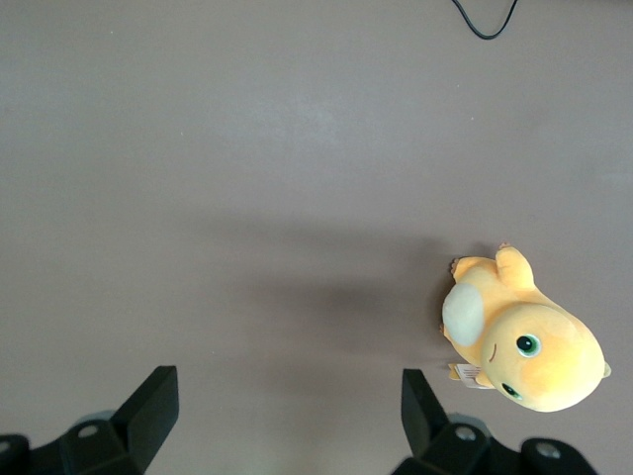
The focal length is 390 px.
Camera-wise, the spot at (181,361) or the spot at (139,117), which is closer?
spot at (139,117)

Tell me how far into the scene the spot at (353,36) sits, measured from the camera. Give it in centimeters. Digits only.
52.4

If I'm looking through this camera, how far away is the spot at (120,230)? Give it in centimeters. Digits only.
57.0

